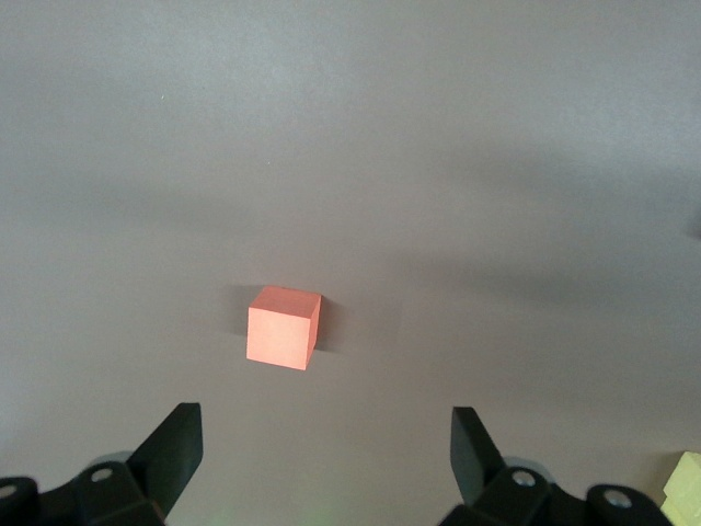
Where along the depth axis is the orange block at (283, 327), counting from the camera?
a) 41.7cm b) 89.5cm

a) 41.7cm

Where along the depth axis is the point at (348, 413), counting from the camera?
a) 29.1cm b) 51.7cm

b) 51.7cm

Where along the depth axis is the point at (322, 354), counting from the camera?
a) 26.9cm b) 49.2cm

b) 49.2cm

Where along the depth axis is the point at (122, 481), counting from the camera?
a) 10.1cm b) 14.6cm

a) 10.1cm

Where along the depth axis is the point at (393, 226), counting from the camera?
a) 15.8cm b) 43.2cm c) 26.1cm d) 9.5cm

b) 43.2cm

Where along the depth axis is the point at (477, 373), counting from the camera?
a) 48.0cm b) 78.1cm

a) 48.0cm

